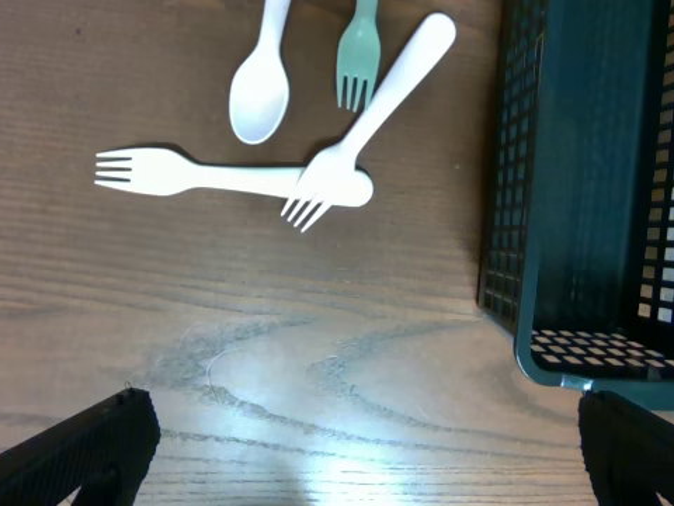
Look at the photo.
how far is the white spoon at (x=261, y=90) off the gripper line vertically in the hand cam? Up by 4.1 centimeters
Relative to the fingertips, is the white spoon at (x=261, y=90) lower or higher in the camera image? Higher
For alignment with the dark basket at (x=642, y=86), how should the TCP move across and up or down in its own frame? Right by 18.7 centimeters and up by 4.0 centimeters
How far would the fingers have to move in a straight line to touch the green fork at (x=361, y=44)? 23.7 centimeters
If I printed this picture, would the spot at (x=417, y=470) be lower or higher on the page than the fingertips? Lower
